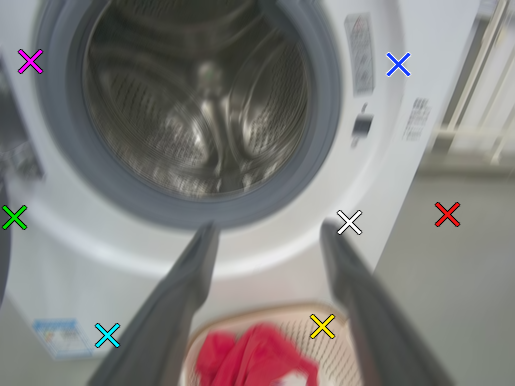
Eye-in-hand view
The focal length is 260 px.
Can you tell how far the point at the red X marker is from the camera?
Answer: 99.9 cm
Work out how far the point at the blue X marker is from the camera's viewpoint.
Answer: 28.9 cm
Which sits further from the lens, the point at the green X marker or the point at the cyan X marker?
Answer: the point at the cyan X marker
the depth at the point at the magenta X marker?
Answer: 25.5 cm
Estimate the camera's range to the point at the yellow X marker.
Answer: 48.1 cm
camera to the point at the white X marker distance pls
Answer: 39.7 cm
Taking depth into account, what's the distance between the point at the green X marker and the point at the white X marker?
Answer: 45.0 cm
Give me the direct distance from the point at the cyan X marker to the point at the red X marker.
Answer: 116.1 cm
